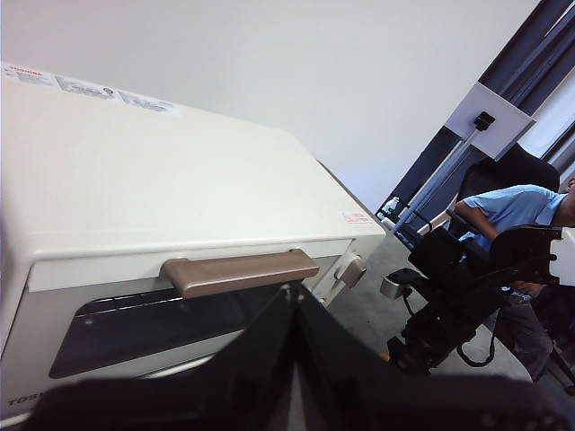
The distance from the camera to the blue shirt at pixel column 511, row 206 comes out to 169cm.
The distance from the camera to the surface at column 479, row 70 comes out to 135cm.
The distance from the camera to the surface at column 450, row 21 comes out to 109cm.
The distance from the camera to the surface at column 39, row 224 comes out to 21cm.
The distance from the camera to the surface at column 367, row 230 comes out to 44cm.
